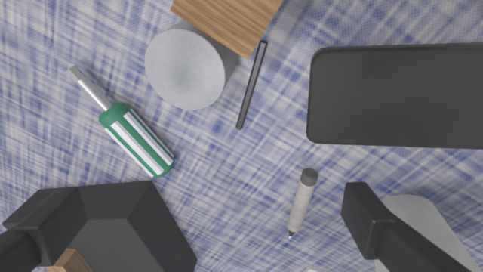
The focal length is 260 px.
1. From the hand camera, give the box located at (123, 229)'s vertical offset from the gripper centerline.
Target offset 105 millimeters down.
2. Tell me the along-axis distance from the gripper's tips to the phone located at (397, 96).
Close to 80 millimeters.
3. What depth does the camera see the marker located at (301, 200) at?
The camera is 224 millimeters from the marker located at (301, 200).
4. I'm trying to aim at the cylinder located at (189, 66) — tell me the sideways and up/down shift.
I'd say 18 millimeters left and 38 millimeters up.
